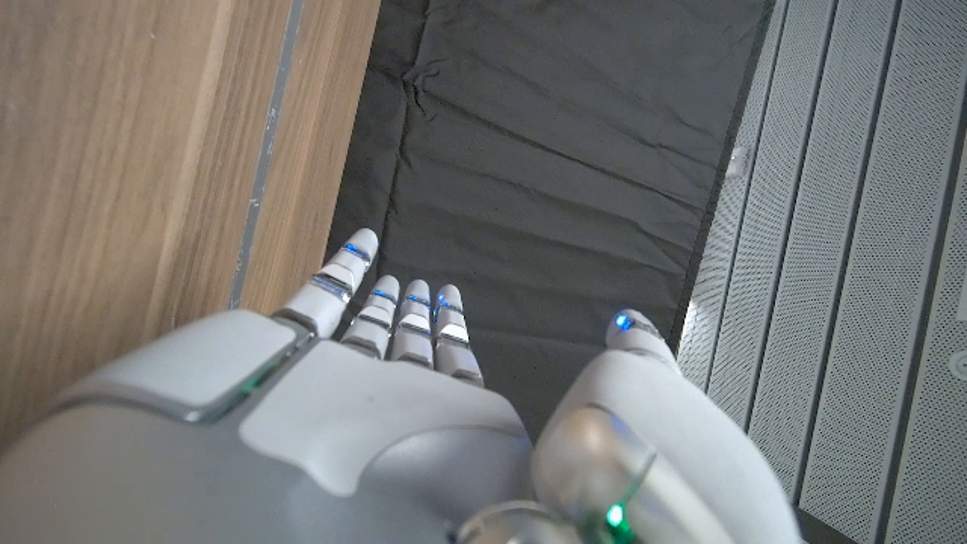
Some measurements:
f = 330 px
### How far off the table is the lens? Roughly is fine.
The camera is at 12 cm.

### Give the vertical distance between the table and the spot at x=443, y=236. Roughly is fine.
Its height is 18 cm.

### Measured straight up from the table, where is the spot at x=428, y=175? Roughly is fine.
It's 12 cm up.

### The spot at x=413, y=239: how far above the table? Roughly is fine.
Its height is 12 cm.

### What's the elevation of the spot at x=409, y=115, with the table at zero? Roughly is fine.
It's 7 cm up.

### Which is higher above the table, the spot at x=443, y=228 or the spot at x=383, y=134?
It's the spot at x=443, y=228.

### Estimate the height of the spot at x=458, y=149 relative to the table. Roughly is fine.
Its height is 17 cm.

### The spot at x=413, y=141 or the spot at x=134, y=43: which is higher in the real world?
It's the spot at x=413, y=141.

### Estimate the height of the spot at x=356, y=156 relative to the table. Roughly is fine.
Its height is 0 cm.

